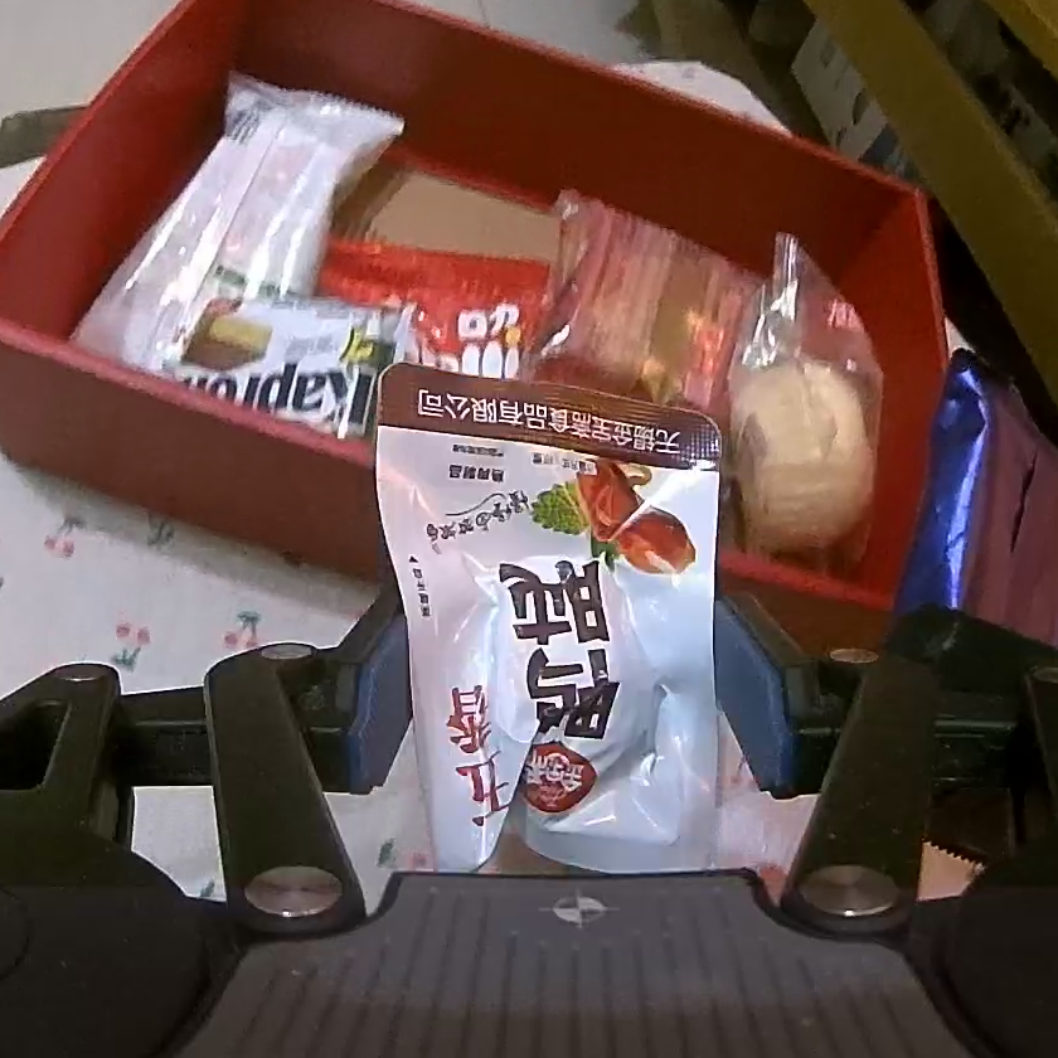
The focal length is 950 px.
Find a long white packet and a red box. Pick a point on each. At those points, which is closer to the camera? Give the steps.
Long white packet: pixel (548, 522), depth ≈ 15.7 cm
Red box: pixel (505, 117), depth ≈ 34.7 cm
Compare the depths: 15.7 < 34.7
Answer: long white packet
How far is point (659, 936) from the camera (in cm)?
5.6
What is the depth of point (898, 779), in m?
0.076
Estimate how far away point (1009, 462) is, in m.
0.174
